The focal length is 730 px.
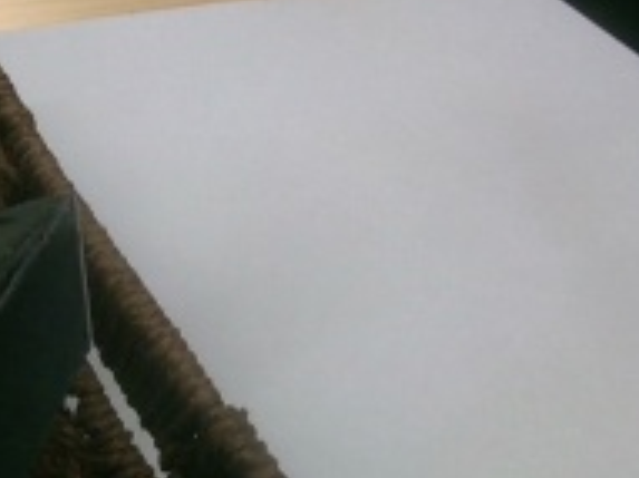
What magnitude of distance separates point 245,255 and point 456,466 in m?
0.125

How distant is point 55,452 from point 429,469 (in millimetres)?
143

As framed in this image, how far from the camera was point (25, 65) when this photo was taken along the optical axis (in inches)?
14.57

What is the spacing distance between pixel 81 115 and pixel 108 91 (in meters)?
0.025

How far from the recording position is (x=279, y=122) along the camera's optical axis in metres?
0.402

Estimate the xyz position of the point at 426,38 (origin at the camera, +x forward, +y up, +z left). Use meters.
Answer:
(0.521, 0.146, -0.078)

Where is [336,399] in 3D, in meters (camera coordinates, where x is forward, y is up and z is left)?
(0.293, -0.063, -0.006)

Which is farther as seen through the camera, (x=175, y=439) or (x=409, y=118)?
(x=409, y=118)

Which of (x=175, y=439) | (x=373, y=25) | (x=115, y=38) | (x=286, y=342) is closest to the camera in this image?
(x=175, y=439)

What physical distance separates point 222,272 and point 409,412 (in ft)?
0.322

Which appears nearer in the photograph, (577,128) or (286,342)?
(286,342)

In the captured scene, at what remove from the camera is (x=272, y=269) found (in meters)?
0.329

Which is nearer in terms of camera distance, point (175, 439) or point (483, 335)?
point (175, 439)

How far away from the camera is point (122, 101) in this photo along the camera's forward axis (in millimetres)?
373

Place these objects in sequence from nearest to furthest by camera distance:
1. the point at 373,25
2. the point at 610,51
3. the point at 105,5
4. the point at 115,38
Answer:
the point at 115,38
the point at 105,5
the point at 373,25
the point at 610,51

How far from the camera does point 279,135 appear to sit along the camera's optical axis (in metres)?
0.394

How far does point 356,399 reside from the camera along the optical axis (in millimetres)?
296

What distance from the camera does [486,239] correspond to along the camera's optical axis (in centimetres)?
38.8

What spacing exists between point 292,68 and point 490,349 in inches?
8.25

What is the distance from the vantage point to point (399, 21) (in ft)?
1.728

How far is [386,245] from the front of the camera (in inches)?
14.24

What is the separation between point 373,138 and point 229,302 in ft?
0.508

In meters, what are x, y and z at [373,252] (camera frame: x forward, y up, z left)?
(0.355, -0.006, -0.026)
